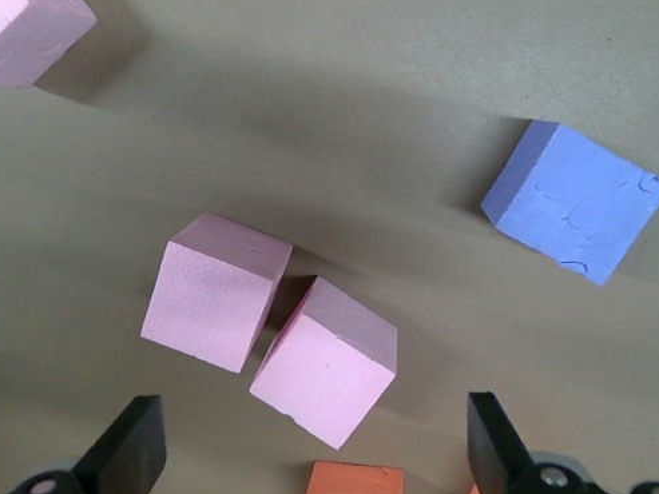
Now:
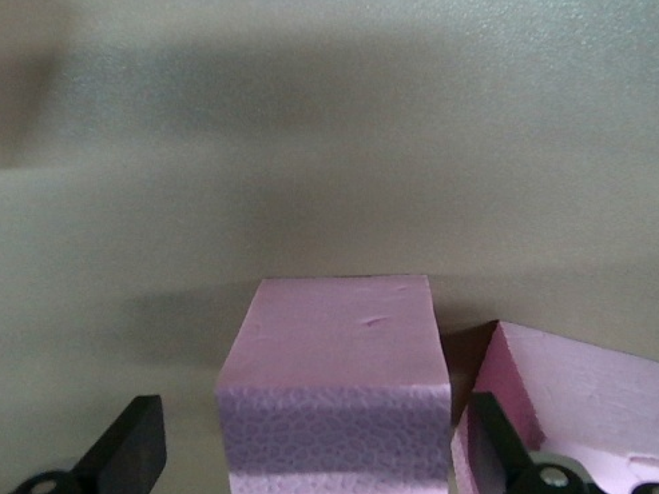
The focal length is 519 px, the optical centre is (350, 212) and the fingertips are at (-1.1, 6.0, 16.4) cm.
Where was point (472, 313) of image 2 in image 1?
[308, 268]
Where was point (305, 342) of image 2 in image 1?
[217, 243]
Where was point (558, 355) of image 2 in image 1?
[338, 299]
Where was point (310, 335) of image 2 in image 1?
[221, 242]
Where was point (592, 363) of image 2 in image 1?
[355, 309]
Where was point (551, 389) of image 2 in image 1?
[322, 305]
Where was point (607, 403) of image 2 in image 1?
[346, 322]
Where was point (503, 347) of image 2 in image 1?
[313, 287]
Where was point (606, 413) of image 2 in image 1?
[342, 323]
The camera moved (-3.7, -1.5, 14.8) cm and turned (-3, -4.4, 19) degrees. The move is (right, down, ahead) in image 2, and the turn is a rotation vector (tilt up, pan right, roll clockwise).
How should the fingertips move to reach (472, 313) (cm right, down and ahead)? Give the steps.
Match in image 1: (308, 268)
Lens distortion: small
With the camera's turn undone = (308, 268) rotated by (3, 4.4, -19) degrees = (363, 245)
Disparity in x = 363 - 472 = -109 px
Pixels from centre = 363 - 350 = 13 px
Depth = (focal length × move right - pixels from centre × move ahead) / disparity = (519 × (-3.7) - 13 × 14.8) / (-109) = (-1920.3 - 192.4) / (-109) = -2112.7 / (-109) = 19.4 cm
Right of the camera = (x - centre x) × depth / focal length = (472 - 350) × 19.4 / 519 = 4.6 cm
Down from the camera = (y - centre y) × depth / focal length = (313 - 212) × 19.4 / 519 = 3.8 cm
From the fingertips = (right, down, depth) - fingertips = (4.6, 3.8, 19.4) - (-1.1, 6.0, 16.4) = (5.7, -2.2, 3.0) cm
Between the fingers? no
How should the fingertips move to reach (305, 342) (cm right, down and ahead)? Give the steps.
Match in image 1: (217, 243)
Lens distortion: small
With the camera's turn undone = (217, 243) rotated by (3, 4.4, -19) degrees = (271, 250)
Disparity in y = 250 - 342 = -92 px
Pixels from centre = 250 - 212 = 38 px
Depth = (focal length × move down - pixels from centre × move ahead) / disparity = (519 × (-1.5) - 38 × 14.8) / (-92) = (-778.5 - 562.4) / (-92) = -1340.9 / (-92) = 14.6 cm
Right of the camera = (x - centre x) × depth / focal length = (305 - 350) × 14.6 / 519 = -1.3 cm
Down from the camera = (y - centre y) × depth / focal length = (342 - 212) × 14.6 / 519 = 3.7 cm
From the fingertips = (right, down, depth) - fingertips = (-1.3, 3.7, 14.6) - (-1.1, 6.0, 16.4) = (-0.2, -2.3, -1.8) cm
Between the fingers? no
